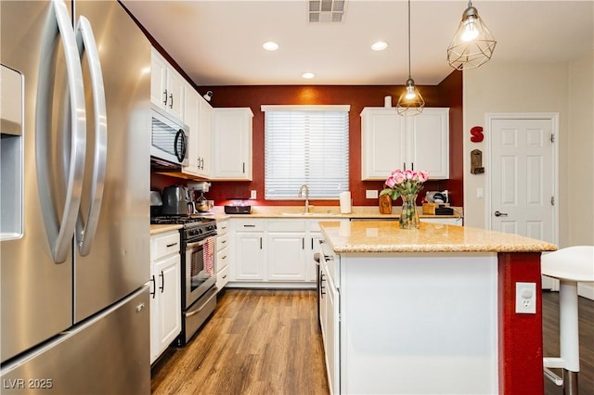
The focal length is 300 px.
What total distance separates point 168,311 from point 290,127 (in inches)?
116

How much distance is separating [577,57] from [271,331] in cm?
446

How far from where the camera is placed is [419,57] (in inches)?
135

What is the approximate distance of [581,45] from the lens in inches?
126

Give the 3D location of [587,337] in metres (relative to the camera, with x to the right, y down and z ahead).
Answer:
(2.25, 1.09, 2.34)

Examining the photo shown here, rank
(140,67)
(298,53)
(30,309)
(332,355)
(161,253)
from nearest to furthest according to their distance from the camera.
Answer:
(30,309) < (140,67) < (332,355) < (161,253) < (298,53)

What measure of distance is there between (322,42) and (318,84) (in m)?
1.20

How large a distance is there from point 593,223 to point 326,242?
3.29m

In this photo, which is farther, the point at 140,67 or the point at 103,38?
the point at 140,67

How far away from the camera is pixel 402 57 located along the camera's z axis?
340 cm

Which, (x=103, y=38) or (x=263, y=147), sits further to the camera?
(x=263, y=147)

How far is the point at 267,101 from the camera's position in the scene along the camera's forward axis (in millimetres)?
4285

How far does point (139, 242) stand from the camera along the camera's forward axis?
1.29m

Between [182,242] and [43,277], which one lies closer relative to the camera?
[43,277]

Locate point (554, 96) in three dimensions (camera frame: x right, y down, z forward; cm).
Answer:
(307, -120, 361)

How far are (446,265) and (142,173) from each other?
1.43 m

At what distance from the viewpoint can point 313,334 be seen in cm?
248

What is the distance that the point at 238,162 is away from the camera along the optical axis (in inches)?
159

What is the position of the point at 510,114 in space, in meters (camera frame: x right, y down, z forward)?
(2.56, -1.00, 3.64)

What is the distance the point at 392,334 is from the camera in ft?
4.57

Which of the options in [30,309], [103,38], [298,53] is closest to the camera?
[30,309]

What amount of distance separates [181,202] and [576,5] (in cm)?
385

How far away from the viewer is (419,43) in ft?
10.1
